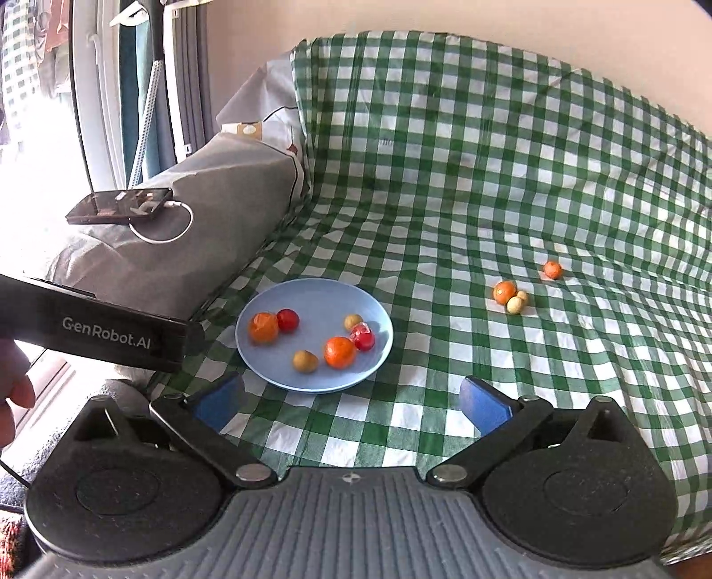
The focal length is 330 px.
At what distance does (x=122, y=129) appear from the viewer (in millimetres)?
800

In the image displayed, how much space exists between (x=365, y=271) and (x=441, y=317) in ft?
0.502

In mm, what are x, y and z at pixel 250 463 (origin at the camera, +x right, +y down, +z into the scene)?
(-22, 34, 60)

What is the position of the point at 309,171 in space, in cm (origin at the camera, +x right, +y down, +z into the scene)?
(-10.5, -28.5, 69.1)

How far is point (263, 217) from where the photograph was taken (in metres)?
0.576

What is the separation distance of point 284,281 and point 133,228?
0.254 metres

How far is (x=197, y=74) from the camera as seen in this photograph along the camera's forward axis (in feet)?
2.819

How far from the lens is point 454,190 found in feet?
2.245

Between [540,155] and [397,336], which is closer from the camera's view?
[397,336]

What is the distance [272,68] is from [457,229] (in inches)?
26.45

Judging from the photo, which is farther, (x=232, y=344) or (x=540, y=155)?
(x=540, y=155)

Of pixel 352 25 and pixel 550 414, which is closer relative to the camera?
pixel 550 414

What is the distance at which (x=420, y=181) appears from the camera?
0.695 meters

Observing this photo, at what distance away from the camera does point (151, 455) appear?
54mm

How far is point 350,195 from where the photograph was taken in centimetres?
74.0

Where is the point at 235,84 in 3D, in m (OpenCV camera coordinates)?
(-0.404, -0.717, 0.881)

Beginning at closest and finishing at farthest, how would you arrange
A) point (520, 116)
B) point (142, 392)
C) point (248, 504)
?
point (248, 504) < point (142, 392) < point (520, 116)

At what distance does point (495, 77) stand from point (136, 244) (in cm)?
75.0

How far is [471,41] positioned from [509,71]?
11.4 centimetres

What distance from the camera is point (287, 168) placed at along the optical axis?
618mm

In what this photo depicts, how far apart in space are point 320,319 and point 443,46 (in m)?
0.653

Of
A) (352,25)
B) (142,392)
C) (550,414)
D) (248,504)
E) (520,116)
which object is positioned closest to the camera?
(248,504)

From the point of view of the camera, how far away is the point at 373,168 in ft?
2.327
